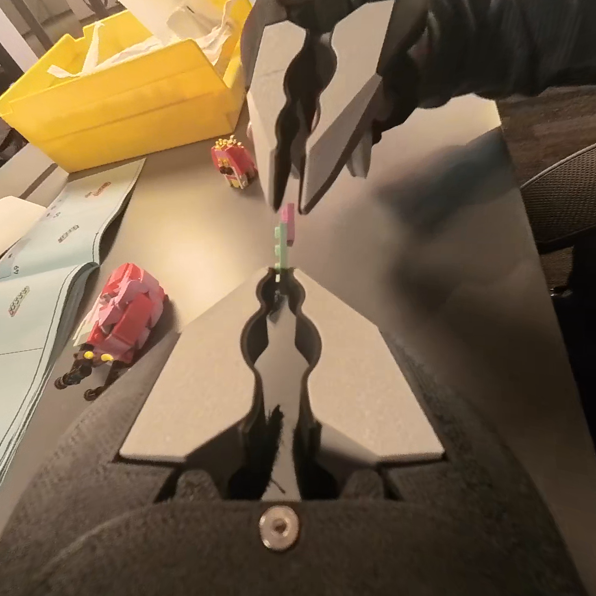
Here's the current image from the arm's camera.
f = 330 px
- point (16, 393) z-depth: 23 cm
- point (578, 266) z distance from camera: 29 cm
- camera-to-point (253, 405) distance: 7 cm
- point (331, 486) vs point (87, 223) nearer: point (331, 486)
- measured depth of point (201, 264): 27 cm
- range to point (455, 179): 25 cm
